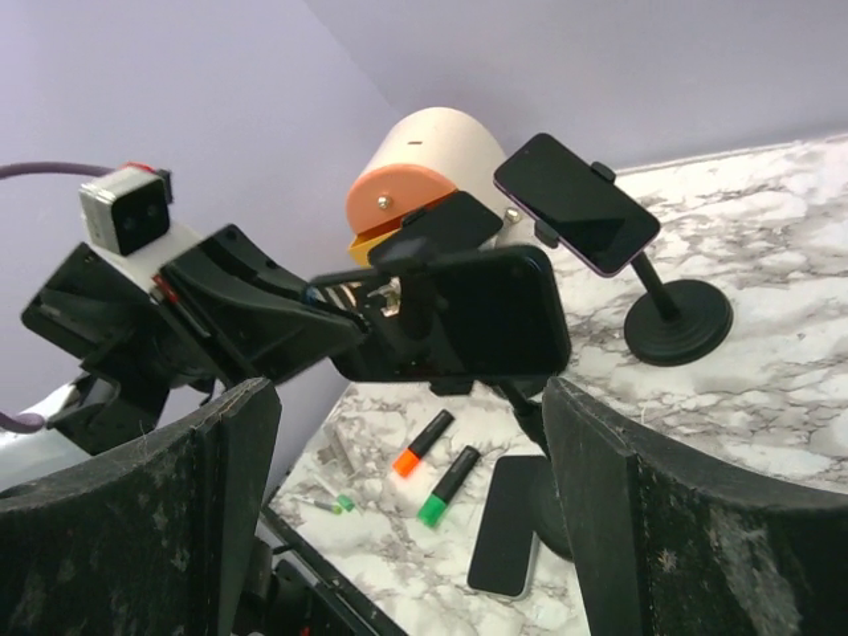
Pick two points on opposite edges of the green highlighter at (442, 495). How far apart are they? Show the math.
Actual size: about 10.5 cm
Edges: (424, 523), (474, 448)
Size in pixels = sqrt((474 - 424)^2 + (523 - 448)^2) = 90 px
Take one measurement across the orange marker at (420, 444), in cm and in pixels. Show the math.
Actual size: about 10.5 cm
Edges: (397, 473), (448, 412)
Size in pixels = sqrt((448 - 397)^2 + (473 - 412)^2) = 80 px
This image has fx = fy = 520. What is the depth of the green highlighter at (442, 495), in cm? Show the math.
Depth = focal length * actual size / size in pixels = 520 * 10.5 / 90 = 60.7 cm
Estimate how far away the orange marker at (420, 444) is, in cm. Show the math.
Depth = focal length * actual size / size in pixels = 520 * 10.5 / 80 = 68.2 cm
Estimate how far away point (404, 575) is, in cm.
59.0
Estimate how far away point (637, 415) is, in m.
0.53
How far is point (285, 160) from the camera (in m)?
0.89
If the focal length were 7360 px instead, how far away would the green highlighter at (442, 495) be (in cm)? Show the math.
Depth = focal length * actual size / size in pixels = 7360 * 10.5 / 90 = 858.7 cm
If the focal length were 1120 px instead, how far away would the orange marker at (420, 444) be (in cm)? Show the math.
Depth = focal length * actual size / size in pixels = 1120 * 10.5 / 80 = 147.0 cm
